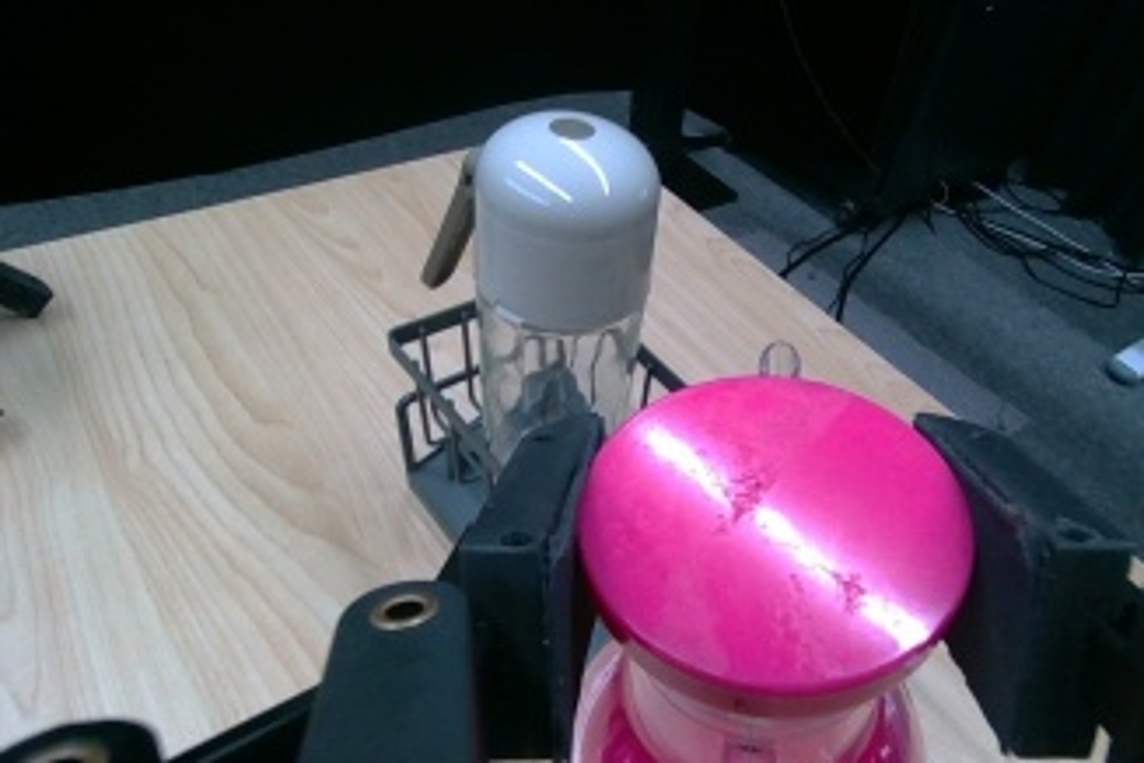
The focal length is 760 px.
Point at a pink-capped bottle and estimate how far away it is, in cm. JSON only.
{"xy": [774, 533], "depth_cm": 7.1}
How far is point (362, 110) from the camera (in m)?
1.097
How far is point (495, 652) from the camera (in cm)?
6.9
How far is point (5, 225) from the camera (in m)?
1.375
